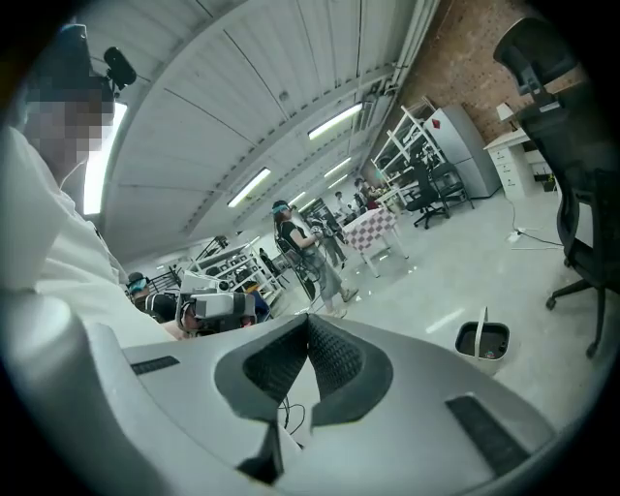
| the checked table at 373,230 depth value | 1.82 meters |
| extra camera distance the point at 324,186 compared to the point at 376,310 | 3.86 meters |
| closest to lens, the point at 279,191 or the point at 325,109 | the point at 325,109 |
